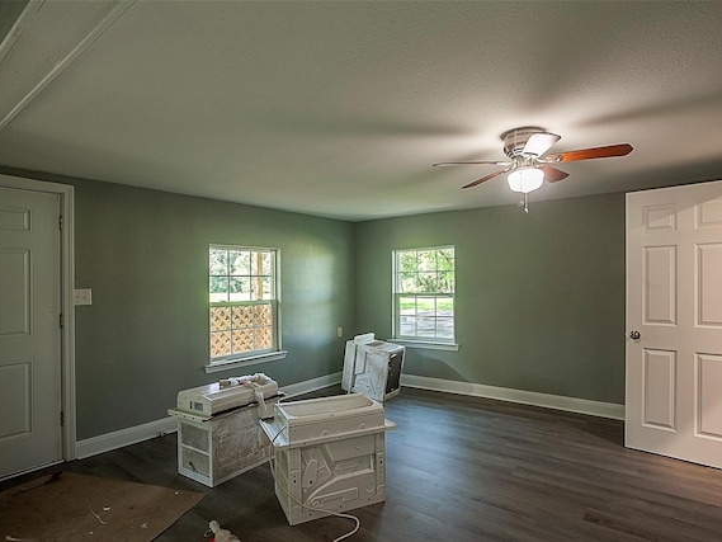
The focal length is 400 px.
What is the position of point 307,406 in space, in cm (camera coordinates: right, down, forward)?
(-34, 87, 262)

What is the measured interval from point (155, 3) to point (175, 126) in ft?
3.55

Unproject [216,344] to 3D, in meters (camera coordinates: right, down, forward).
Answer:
(-1.54, 0.79, 4.40)

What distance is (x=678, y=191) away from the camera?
3075 mm

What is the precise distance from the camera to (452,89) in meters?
1.80

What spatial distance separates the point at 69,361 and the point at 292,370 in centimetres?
234

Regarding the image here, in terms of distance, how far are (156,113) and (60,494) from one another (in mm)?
2619

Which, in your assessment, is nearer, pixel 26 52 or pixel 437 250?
pixel 26 52

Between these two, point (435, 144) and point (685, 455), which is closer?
point (435, 144)

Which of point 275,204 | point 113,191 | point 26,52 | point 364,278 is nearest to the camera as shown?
point 26,52

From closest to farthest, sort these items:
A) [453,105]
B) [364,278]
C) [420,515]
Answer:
[453,105]
[420,515]
[364,278]

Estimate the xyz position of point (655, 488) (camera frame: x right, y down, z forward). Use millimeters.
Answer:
(2002, 1474, 2665)

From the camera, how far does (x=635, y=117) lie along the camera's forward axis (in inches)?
82.7

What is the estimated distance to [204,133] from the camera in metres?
2.40

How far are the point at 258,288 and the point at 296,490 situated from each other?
283 cm

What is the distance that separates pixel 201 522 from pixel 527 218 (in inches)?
162

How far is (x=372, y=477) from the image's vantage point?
102 inches

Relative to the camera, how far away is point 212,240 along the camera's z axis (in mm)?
4317

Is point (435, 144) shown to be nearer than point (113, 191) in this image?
Yes

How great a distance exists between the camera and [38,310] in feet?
10.7

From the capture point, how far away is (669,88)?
177 centimetres

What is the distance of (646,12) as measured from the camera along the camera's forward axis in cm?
127

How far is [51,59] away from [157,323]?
2.77 metres
